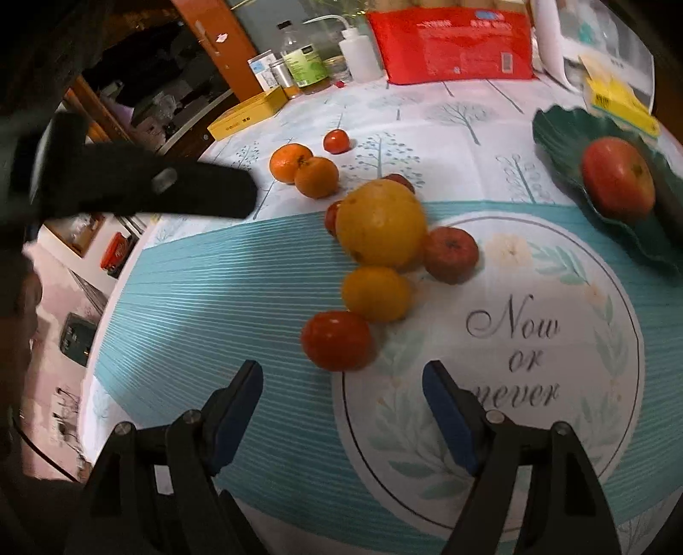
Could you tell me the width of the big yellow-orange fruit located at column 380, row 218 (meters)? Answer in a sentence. The physical width of the big yellow-orange fruit located at column 380, row 218 comes out to 0.051 m.
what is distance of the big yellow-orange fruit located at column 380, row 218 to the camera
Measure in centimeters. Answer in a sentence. Relative to the camera, the big yellow-orange fruit located at column 380, row 218 sits at a depth of 12.9 cm.
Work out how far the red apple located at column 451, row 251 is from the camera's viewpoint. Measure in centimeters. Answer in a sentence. The red apple located at column 451, row 251 has a depth from the camera of 12.8 cm.
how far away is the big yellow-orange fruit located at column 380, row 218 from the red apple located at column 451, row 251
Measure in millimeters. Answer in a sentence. The estimated distance from the big yellow-orange fruit located at column 380, row 218 to the red apple located at column 451, row 251 is 41 mm.
